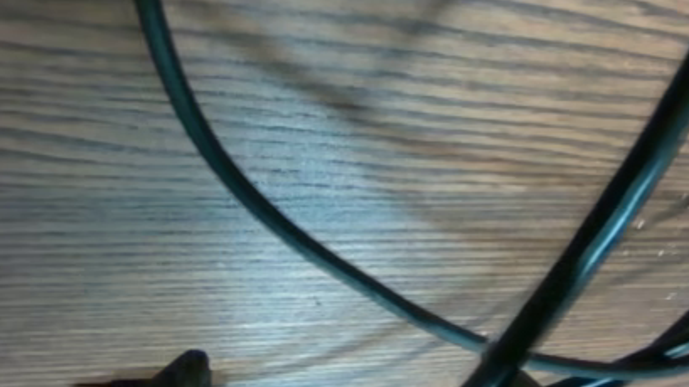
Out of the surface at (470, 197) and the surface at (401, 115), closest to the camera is the surface at (401, 115).
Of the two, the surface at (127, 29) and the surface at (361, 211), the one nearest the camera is the surface at (127, 29).
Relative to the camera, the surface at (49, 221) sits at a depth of 128 mm.
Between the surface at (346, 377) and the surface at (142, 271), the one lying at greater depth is the surface at (346, 377).
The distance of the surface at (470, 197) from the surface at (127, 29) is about 91 mm.
